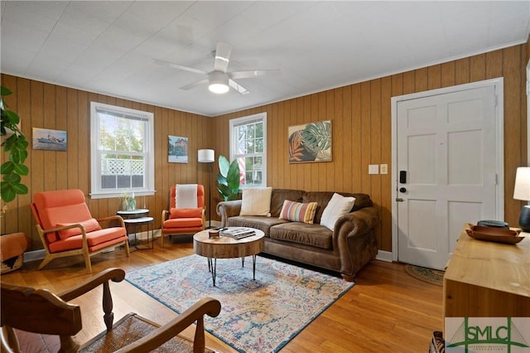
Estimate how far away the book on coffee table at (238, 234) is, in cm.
284.6
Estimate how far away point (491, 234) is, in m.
1.566
